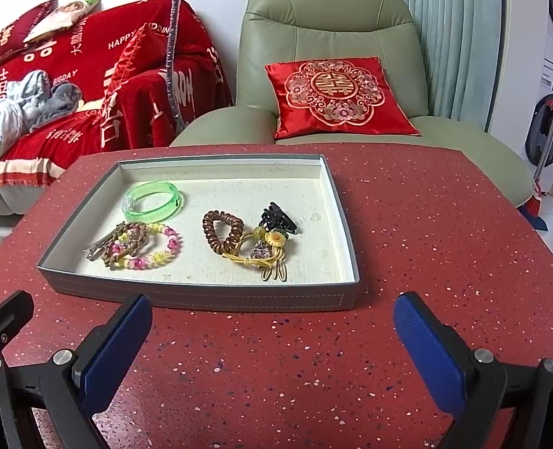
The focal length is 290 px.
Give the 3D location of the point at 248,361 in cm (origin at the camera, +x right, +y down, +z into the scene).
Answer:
(-2.0, 9.9, 19.2)

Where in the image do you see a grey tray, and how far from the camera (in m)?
(205,299), 0.213 m

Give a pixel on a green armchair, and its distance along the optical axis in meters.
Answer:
(327, 34), 0.937 meters

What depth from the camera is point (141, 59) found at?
79.9cm

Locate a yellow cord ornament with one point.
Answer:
(264, 257)

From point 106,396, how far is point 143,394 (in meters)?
0.130

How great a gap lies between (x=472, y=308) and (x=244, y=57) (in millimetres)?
1119

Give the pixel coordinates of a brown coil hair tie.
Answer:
[222, 231]

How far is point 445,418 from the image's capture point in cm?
14.3

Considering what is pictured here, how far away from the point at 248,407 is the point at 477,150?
0.798 m

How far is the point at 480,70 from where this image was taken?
74.6 cm

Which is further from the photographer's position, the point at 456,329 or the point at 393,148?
the point at 393,148

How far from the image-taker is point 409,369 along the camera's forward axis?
17.9cm

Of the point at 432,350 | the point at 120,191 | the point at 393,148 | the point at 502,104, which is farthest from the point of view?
the point at 502,104

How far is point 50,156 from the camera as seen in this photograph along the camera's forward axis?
0.794 m

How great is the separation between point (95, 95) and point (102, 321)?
1.427 meters

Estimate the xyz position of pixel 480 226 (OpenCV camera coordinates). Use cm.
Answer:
(26.1, 0.5, 30.1)

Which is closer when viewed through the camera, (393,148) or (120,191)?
(120,191)

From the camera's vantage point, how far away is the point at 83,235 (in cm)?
28.1

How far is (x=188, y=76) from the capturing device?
3.288ft

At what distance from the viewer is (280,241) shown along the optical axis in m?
0.261

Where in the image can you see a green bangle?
(152,200)
